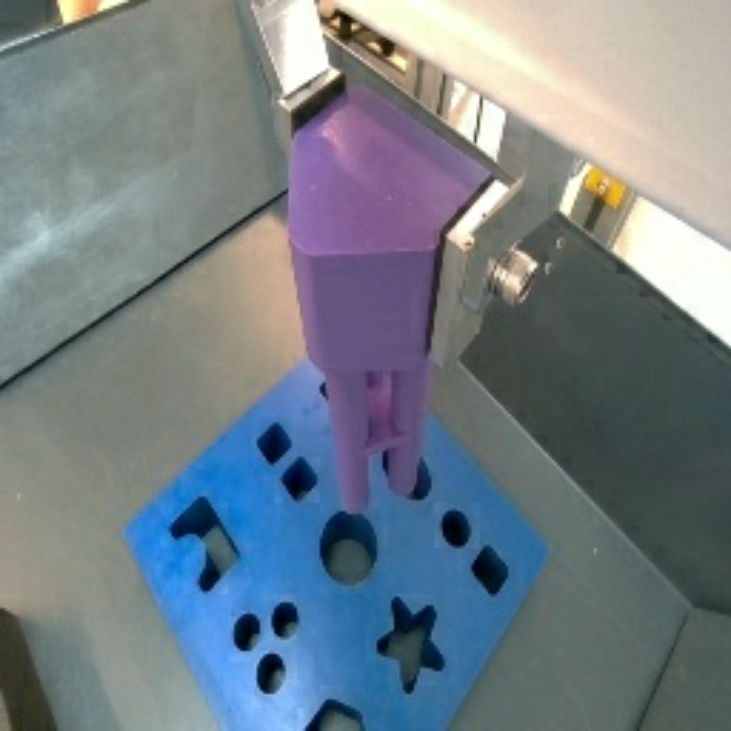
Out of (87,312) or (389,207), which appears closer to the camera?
(389,207)

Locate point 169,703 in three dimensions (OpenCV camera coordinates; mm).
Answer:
(-136, 184, 320)

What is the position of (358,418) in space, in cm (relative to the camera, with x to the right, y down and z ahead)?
(0.0, 1.5, 17.2)

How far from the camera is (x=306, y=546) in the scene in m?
0.326

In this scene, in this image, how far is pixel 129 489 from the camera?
38.9 cm

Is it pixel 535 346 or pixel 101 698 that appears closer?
pixel 101 698

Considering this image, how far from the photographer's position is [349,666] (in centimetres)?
29.3

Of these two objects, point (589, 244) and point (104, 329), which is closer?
point (589, 244)

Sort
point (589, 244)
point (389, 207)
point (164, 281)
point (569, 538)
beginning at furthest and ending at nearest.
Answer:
point (164, 281) → point (569, 538) → point (589, 244) → point (389, 207)

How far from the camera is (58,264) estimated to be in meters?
0.428

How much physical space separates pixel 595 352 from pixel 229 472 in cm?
30.3

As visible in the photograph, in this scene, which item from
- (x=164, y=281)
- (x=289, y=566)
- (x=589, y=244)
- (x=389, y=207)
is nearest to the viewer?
(x=389, y=207)

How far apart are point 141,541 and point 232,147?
35.3cm

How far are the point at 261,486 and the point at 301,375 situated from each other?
0.083 meters

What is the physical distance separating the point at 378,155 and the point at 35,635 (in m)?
0.383

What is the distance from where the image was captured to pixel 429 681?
0.956ft

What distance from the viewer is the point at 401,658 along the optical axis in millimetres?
331

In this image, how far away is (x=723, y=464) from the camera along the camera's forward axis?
1.037ft

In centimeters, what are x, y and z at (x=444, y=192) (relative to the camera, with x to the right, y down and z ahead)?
(2.3, -3.4, 11.7)

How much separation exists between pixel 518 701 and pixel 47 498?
406 millimetres

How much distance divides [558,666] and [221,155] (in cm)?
50.9

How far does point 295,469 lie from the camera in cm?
36.3

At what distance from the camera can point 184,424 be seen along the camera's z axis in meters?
0.421
